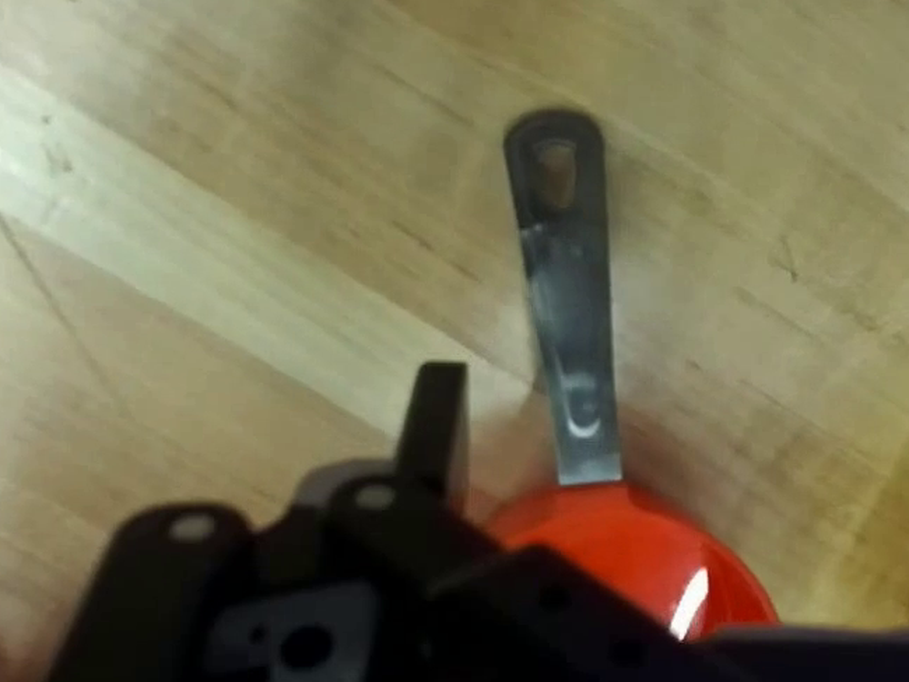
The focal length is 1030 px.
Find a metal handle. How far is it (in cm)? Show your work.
Pixel: (551, 141)
Edge pixels: (551, 110), (582, 482)
Apparent size = sqrt((582 - 551)^2 + (482 - 110)^2) = 373 px
Real size ≈ 7.6 cm
Depth = focal length * real size / apparent size = 1030 * 7.6 / 373 = 21.0 cm
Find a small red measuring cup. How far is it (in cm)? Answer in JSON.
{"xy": [595, 519], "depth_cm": 20.3}
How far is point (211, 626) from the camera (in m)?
0.097
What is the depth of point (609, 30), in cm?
21.1
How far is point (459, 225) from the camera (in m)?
0.218
